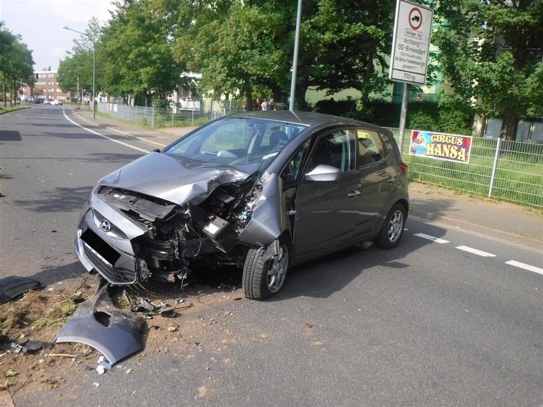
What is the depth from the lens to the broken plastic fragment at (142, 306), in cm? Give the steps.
Opposite edges: (130, 305), (154, 306)
Real size across the view ≈ 19.5 cm
Size in the image = √((154 − 130)² + (306 − 305)²) = 24 px
Focal length ≈ 500 px
Distance from the camera = focal length × real size ÷ size in the image = 500 × 19.5 ÷ 24 = 406.2 cm
